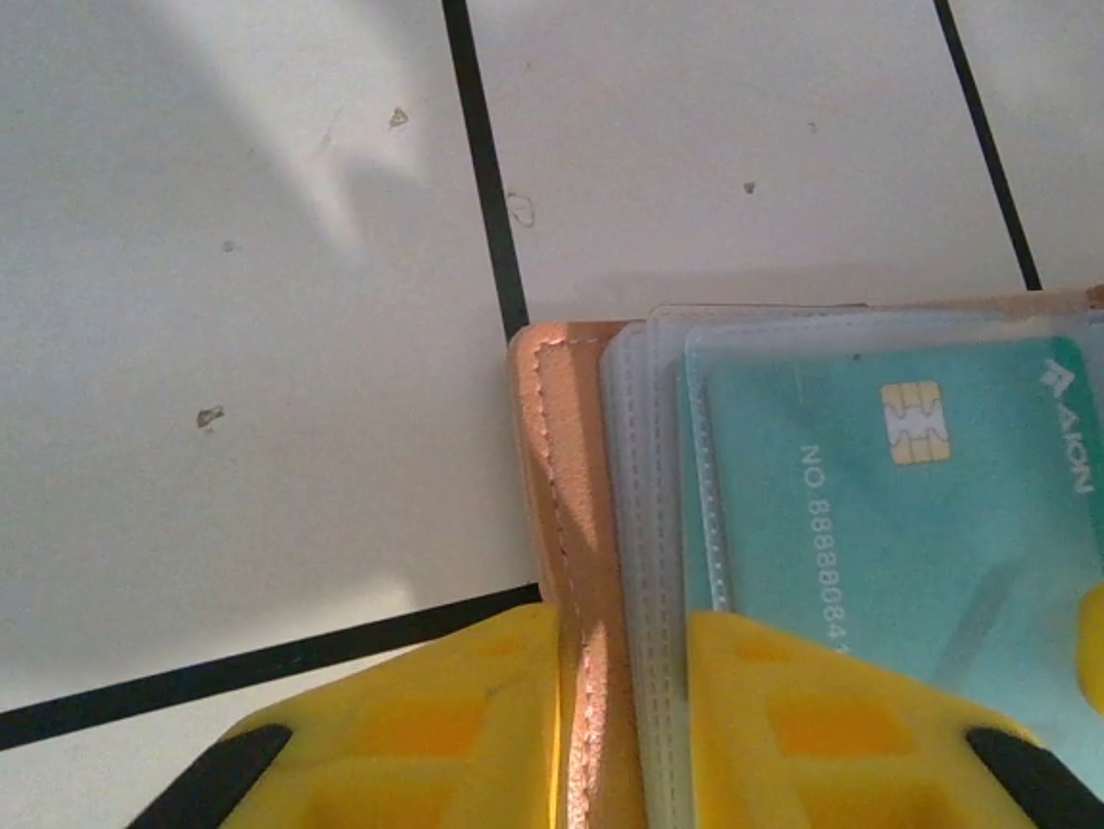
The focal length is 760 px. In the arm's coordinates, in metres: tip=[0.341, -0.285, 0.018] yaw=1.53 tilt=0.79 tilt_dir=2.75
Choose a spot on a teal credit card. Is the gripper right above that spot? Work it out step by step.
Teal credit card: at (920, 516)
Going straight down, the gripper lands at: (616, 647)
Offset right in the picture ≈ 0.040 m
Offset up in the picture ≈ 0.017 m
Picture right, in the arm's axes = (cos(yaw), sin(yaw)) = (cos(1.53), sin(1.53)) = (0.041, 0.999)
Picture up, in the arm's axes = (-sin(yaw), cos(yaw)) = (-0.999, 0.041)
Move = offset right * picture right + offset up * picture up = 0.040 * (0.041, 0.999) + 0.017 * (-0.999, 0.041) = (-0.015, 0.041) m
Goal = tip + move = (0.341, -0.285) + (-0.015, 0.041) = (0.326, -0.244) m
Length of the move = sqrt((-0.015)^2 + 0.041^2) = 0.044 m
Lined up (within 0.02 m)? 0.044 >= 0.02, so no
